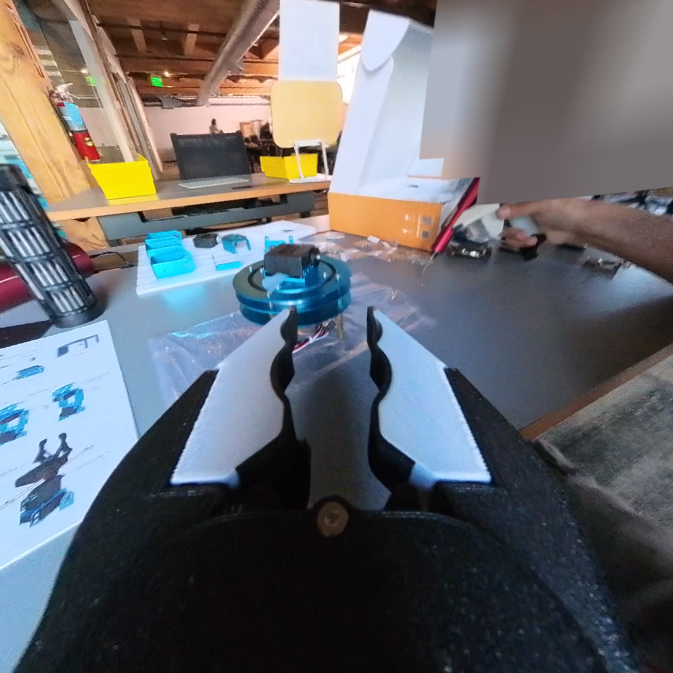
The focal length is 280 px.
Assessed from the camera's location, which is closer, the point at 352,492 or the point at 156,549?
the point at 156,549

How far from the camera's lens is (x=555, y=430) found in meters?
1.065

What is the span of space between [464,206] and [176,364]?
42.4 centimetres

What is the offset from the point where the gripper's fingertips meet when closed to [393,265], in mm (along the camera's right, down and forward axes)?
(98, -108, 336)

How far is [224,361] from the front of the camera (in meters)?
0.098

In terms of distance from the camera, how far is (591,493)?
34.7cm

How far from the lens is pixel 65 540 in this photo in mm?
168

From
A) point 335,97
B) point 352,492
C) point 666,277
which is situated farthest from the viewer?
point 335,97

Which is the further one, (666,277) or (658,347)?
(666,277)

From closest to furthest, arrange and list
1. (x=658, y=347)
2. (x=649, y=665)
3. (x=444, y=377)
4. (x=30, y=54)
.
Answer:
(x=444, y=377) → (x=649, y=665) → (x=658, y=347) → (x=30, y=54)

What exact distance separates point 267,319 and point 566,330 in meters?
0.326

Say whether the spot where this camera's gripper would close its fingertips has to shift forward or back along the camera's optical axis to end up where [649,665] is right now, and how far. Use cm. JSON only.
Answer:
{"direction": "forward", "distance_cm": 7.0}

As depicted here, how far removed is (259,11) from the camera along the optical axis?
13.836 ft

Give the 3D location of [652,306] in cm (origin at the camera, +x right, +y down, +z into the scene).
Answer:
(39.1, -3.7, 34.9)

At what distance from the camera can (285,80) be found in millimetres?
1138

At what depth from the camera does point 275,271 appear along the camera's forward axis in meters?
0.275

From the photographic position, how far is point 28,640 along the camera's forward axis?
135mm

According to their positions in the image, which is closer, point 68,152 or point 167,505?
point 167,505

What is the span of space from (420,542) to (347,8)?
25.112 ft

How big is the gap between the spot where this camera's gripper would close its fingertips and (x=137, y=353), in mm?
277

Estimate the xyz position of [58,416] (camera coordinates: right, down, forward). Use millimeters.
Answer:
(-242, 69, 245)

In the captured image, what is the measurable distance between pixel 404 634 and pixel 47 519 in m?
0.247

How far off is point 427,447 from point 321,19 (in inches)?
61.57

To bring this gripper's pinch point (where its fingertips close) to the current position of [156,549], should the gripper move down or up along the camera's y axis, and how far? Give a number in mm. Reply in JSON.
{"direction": "down", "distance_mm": 53}

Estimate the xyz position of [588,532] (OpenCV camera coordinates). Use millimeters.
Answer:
(277, 215, 311)

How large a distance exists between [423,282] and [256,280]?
0.264 m

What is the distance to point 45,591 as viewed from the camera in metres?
0.150
